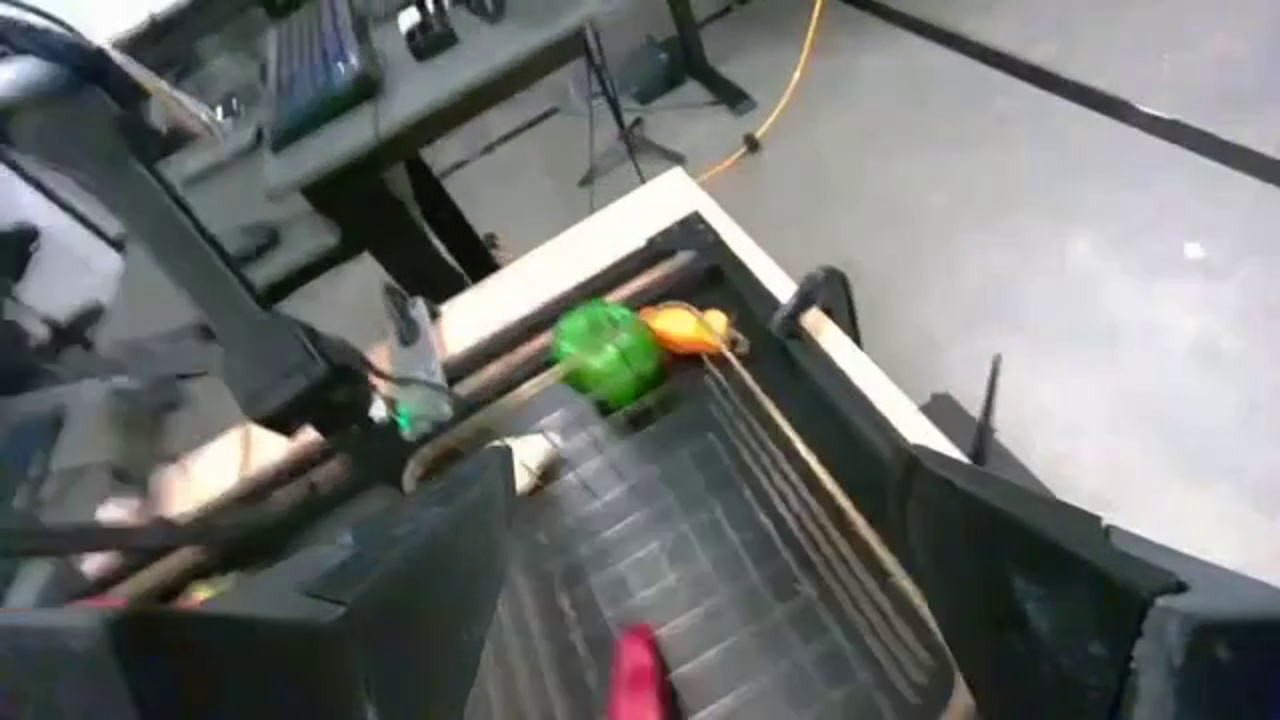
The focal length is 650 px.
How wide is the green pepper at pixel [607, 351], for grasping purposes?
about 8.0 centimetres
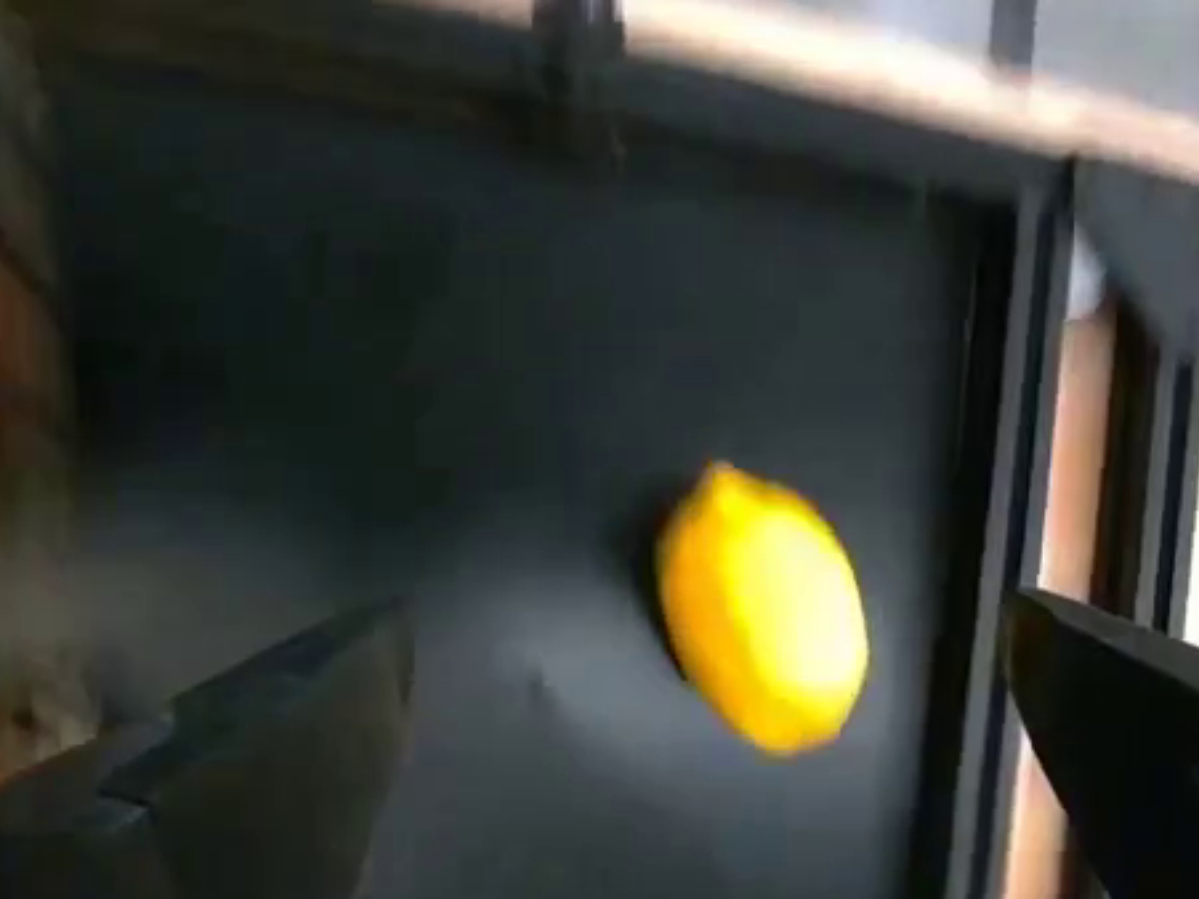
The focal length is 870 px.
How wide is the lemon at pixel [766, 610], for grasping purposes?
about 6.7 centimetres
